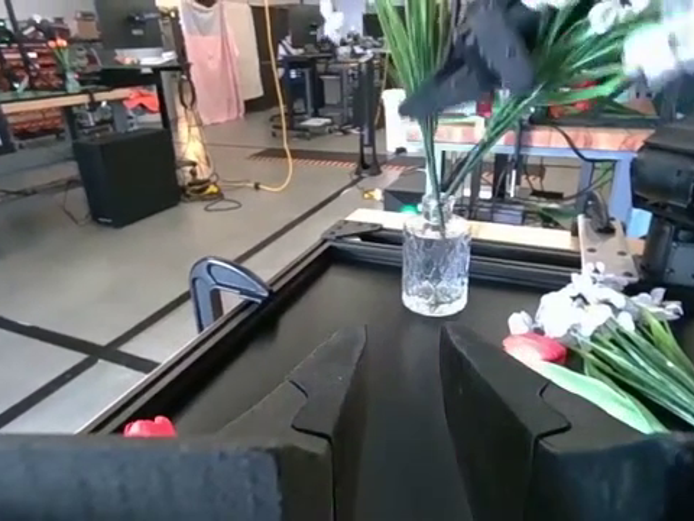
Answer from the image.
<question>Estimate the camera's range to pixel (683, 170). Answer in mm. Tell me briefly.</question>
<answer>The distance between the lens and pixel (683, 170) is 378 millimetres.</answer>
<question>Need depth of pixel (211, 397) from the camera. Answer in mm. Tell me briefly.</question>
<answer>Relative to the camera, pixel (211, 397) sits at a depth of 349 millimetres.</answer>
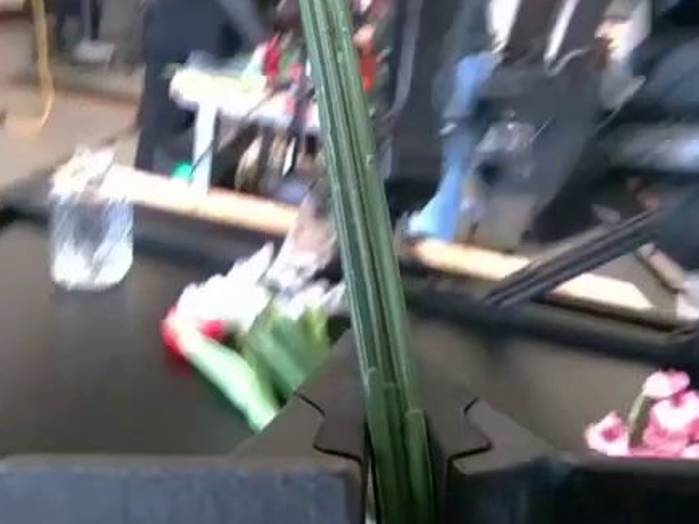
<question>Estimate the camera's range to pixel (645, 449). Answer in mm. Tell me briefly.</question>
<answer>The distance between the lens and pixel (645, 449) is 347 millimetres.</answer>
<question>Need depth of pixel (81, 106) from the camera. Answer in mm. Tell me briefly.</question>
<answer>Relative to the camera, pixel (81, 106) sits at a depth of 3796 millimetres.</answer>
